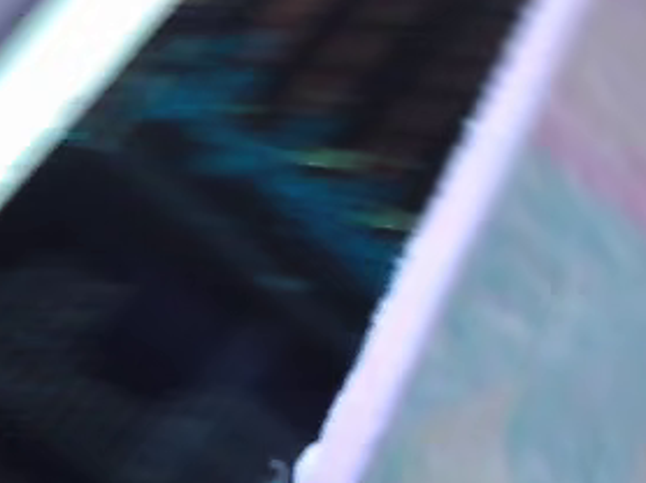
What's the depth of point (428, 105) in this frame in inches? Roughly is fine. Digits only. 14
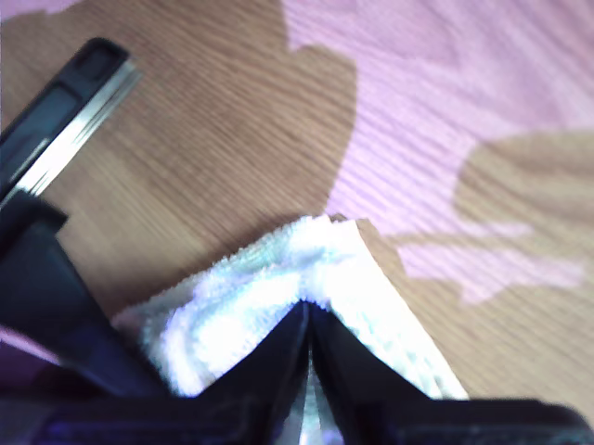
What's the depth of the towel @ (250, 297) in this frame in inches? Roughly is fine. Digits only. 5
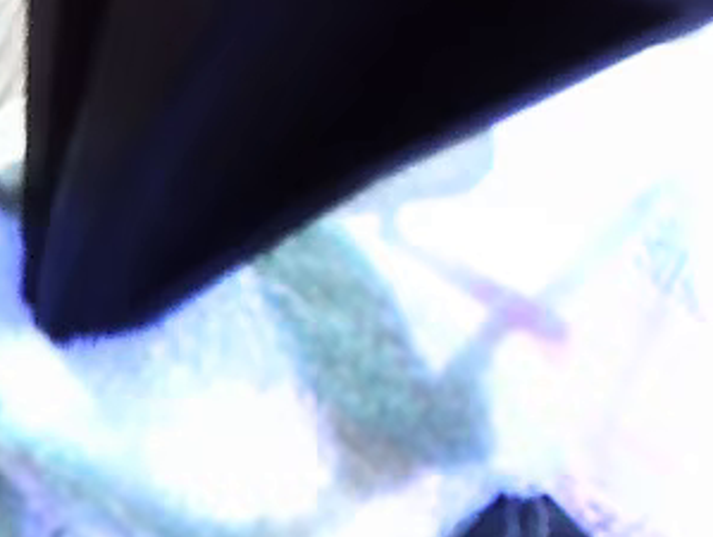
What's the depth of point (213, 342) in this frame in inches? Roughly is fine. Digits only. 5
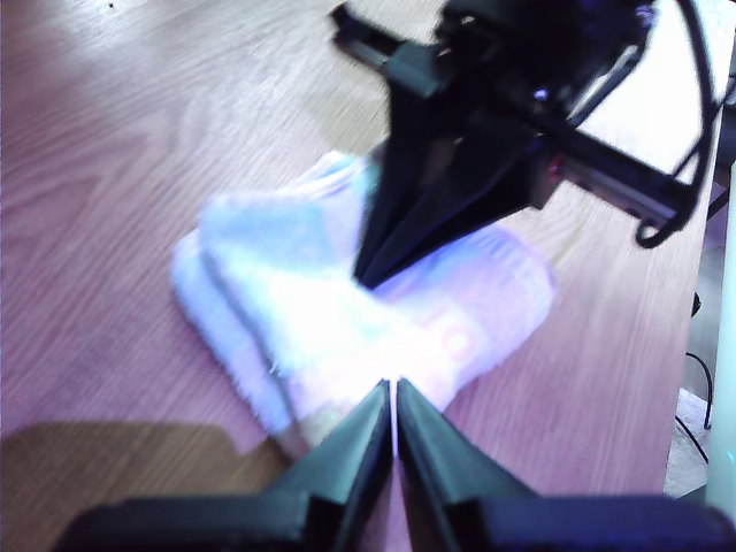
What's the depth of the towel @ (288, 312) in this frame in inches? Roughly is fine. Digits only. 8
